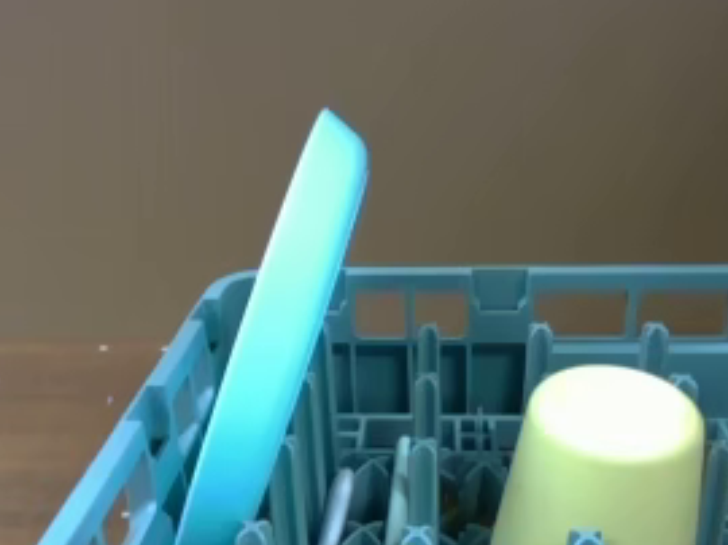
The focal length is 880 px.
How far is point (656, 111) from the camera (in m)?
0.56
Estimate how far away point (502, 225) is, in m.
0.60
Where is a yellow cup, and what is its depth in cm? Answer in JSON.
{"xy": [608, 443], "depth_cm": 27.4}
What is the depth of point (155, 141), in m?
0.58
